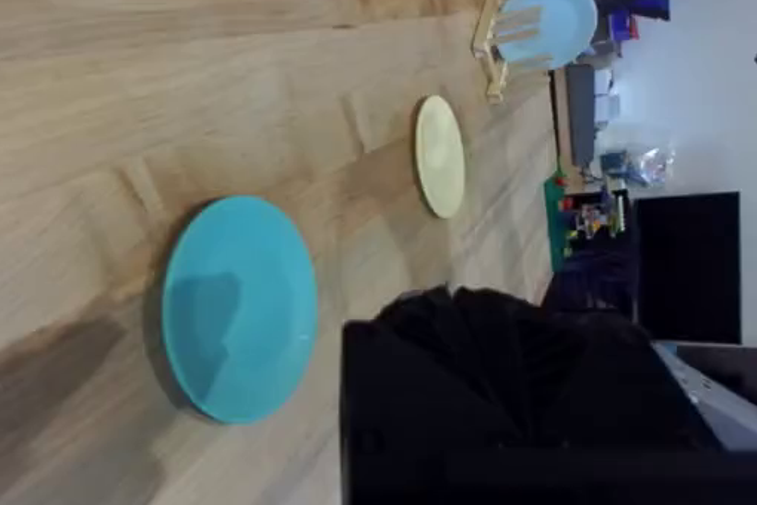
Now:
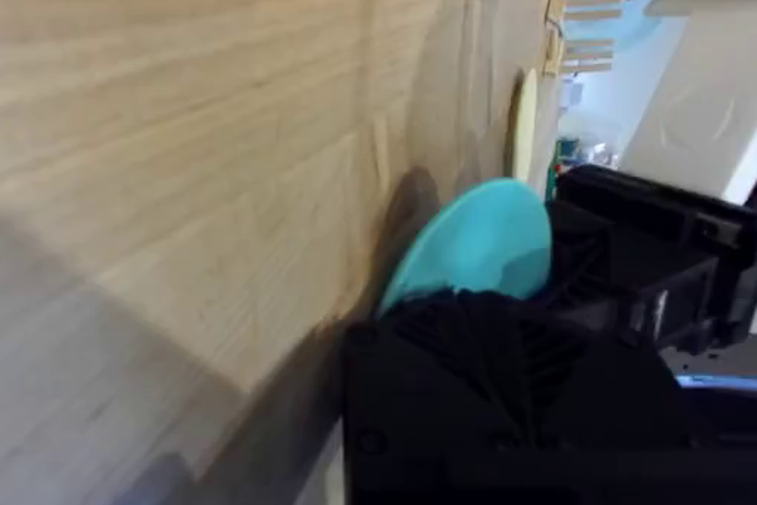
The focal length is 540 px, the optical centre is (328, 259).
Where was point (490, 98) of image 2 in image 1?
[357, 130]
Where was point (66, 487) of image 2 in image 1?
out of view
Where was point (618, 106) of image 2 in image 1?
[661, 111]
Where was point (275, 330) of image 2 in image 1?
[2, 313]
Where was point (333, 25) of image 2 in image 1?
[40, 106]
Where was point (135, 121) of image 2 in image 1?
out of view
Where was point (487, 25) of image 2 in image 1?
[328, 72]
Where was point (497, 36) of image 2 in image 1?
[356, 77]
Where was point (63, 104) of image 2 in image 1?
out of view
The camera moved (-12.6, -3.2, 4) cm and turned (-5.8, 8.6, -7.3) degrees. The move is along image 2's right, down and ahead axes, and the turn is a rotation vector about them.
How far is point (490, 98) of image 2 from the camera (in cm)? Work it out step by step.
Same point in image 1: (357, 130)
Lens distortion: small
With the camera's turn undone = (357, 130) rotated by (5.8, -8.6, 7.3) degrees = (296, 70)
Parallax in x = 296 − 490 = -194 px
Pixels from centre = 296 − 328 = -32 px
Depth = (focal length × move right − pixels from centre × move ahead) / parallax = (540 × (-12.6) − (-32) × 4) / (-194) = (-6804 − (-128)) / (-194) = -6676 / (-194) = 34.4 cm
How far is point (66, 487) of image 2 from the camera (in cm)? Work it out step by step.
Same point in image 1: out of view, so can't triangulate
Estimated depth ≈ 7.7 cm
